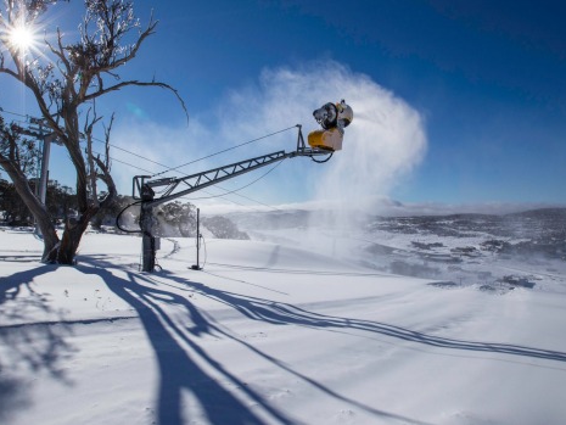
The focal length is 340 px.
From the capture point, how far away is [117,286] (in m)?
6.79

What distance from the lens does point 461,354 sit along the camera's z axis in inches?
166

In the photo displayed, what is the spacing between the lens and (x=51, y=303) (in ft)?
16.2

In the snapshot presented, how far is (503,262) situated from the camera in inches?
1502

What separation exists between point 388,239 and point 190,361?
180 ft

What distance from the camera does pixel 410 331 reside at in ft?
17.3

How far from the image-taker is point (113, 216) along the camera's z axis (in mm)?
43837

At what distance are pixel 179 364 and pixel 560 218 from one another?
3090 inches

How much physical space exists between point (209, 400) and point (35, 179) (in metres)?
37.8

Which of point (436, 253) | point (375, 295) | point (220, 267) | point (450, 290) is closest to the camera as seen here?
point (375, 295)

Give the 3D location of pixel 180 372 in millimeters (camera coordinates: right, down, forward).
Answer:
(-929, 1458, 3095)

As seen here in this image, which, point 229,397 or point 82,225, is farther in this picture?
point 82,225

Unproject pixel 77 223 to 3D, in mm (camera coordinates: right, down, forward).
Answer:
(-6947, 377, 11608)

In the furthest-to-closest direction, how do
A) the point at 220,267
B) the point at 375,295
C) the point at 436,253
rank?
the point at 436,253, the point at 220,267, the point at 375,295

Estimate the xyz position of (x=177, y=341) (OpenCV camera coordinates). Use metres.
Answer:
(-1.23, 1.51, 3.96)

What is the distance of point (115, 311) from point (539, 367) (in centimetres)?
561

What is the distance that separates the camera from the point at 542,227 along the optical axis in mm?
57030

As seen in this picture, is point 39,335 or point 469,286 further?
point 469,286

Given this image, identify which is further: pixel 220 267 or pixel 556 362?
pixel 220 267

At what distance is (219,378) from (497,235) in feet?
211

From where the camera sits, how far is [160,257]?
53.7 feet

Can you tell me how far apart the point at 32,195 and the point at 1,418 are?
11144mm

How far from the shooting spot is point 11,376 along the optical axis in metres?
2.75
